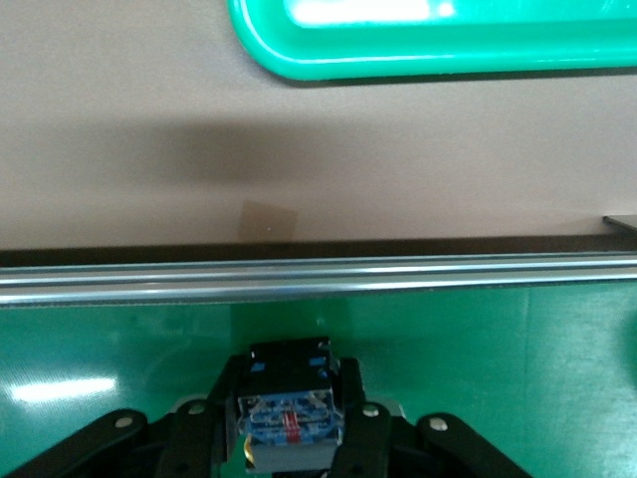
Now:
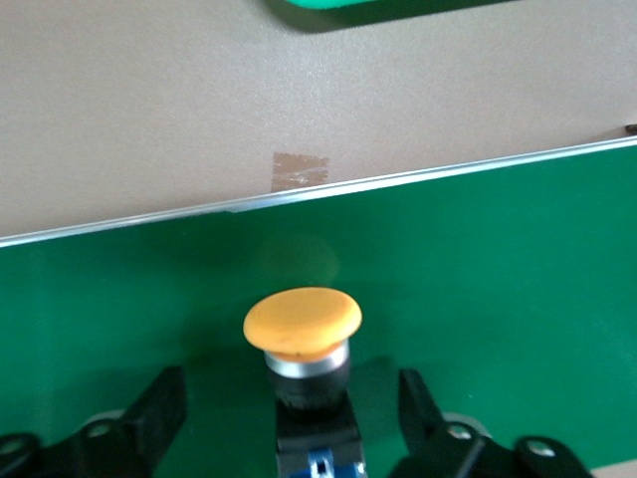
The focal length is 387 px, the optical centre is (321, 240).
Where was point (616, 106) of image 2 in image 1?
[600, 195]
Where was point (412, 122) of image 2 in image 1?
[387, 187]
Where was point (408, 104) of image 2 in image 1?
[385, 168]
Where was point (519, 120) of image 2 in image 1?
[497, 197]
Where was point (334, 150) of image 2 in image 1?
[305, 205]
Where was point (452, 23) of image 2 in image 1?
[443, 93]
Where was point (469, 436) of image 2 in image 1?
on the gripper
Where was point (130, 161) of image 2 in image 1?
[103, 191]
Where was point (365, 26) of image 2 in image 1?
[351, 87]
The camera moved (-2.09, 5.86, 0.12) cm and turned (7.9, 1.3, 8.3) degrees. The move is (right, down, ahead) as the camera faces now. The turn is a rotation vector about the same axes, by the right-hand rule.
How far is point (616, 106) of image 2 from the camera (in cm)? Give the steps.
Same point in image 1: (600, 195)
Lens distortion: small
Corrected for the turn = (600, 195) rotated by (-7.9, -1.3, -8.3) degrees = (578, 211)
Parallax in y = 211 - 106 = 105 px
Pixels from centre = 211 - 240 = -29 px
Depth = (focal length * move down - pixels from centre * move ahead) / parallax = (387 * 5.86 - (-29) * 0.12) / 105 = (2267.82 - (-3.48)) / 105 = 2271.3 / 105 = 21.6 cm
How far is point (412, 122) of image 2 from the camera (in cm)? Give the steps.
Same point in image 1: (387, 187)
Lens distortion: small
Corrected for the turn = (387, 187) rotated by (-7.9, -1.3, -8.3) degrees = (373, 232)
Parallax in y = 232 - 122 = 110 px
Pixels from centre = 232 - 240 = -8 px
Depth = (focal length * move down - pixels from centre * move ahead) / parallax = (387 * 5.86 - (-8) * 0.12) / 110 = (2267.82 - (-0.96)) / 110 = 2268.78 / 110 = 20.6 cm
